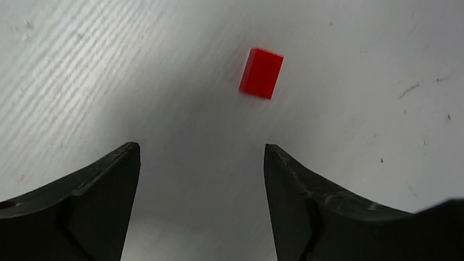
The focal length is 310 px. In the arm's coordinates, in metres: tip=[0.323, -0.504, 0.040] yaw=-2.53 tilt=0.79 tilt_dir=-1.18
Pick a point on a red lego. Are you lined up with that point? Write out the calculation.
Red lego: pixel (264, 64)
Spot straight below the gripper: (194, 142)
Gap right in the picture ≈ 0.035 m
Gap up in the picture ≈ 0.041 m
Picture right, in the arm's axes = (cos(yaw), sin(yaw)) = (cos(-2.53), sin(-2.53)) = (-0.819, -0.574)
Picture up, in the arm's axes = (-sin(yaw), cos(yaw)) = (0.574, -0.819)
Move = gap right × picture right + gap up × picture up = 0.035 × (-0.819, -0.574) + 0.041 × (0.574, -0.819) = (-0.005, -0.054) m
Target = tip + move = (0.323, -0.504) + (-0.005, -0.054) = (0.318, -0.558) m
Distance to move = √((-0.005)² + (-0.054)²) = 0.054 m
Lined up (within 0.02 m)? 0.054 ≥ 0.02, so no
